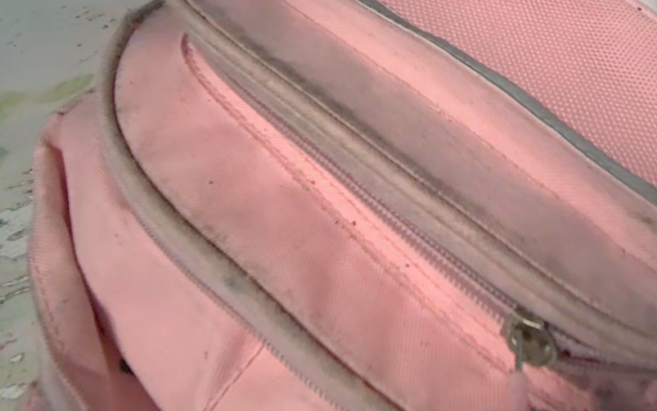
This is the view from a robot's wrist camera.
Between the bag located at 477,122 and the metal slider located at 531,345, the one lying at greater depth is the bag.
Comparing how far the spot at 212,282 and the spot at 449,256 are from the camera, the nearer is the spot at 449,256.
The range from the camera to the spot at 47,226 is 20.3 cm.
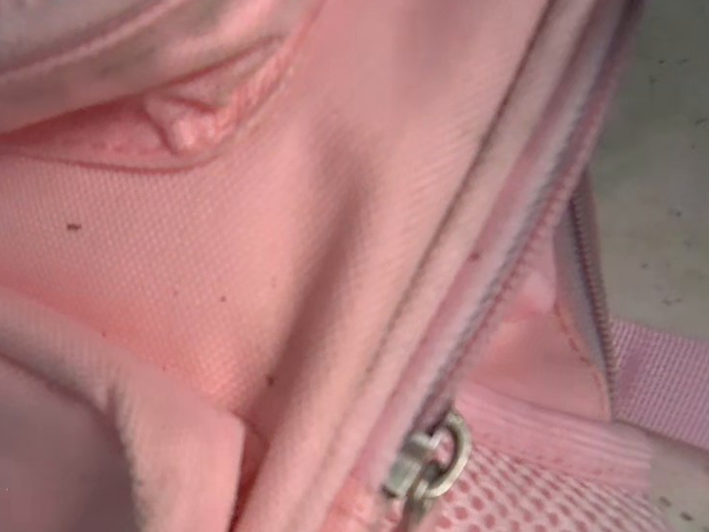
Between the spot at 684,113 and the spot at 371,334, the one lying at greater depth is the spot at 684,113.
The range from the camera to the spot at 93,207 is 8.6 cm.
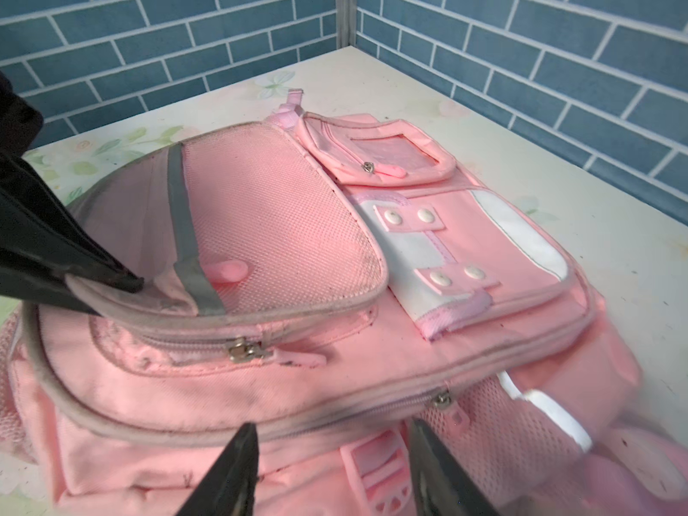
Between the spot at 66,232 and the spot at 414,218, the one lying at greater depth is the spot at 414,218.
The range from the camera to the spot at 664,117 is 35.4 cm.
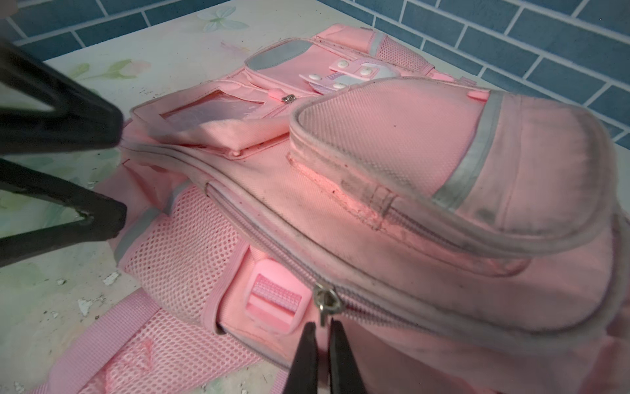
Between the spot at 340,98 and the spot at 291,178, the one lying at greater depth is the spot at 340,98.
The range from the camera to the spot at 217,266 is 13.4 cm.
